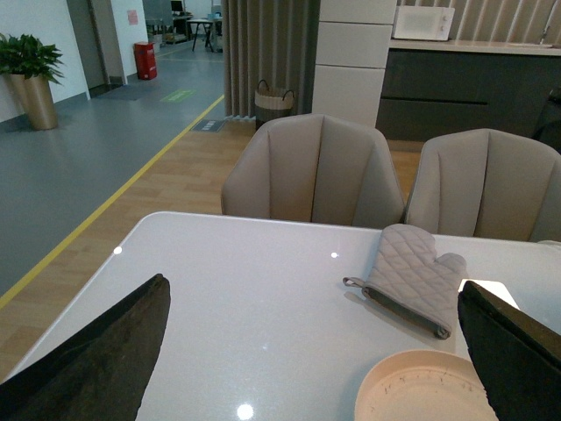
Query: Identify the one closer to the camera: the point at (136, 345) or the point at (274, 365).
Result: the point at (136, 345)
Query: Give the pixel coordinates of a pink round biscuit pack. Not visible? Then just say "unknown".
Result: unknown
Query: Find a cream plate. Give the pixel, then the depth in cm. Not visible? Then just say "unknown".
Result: (421, 389), 43 cm
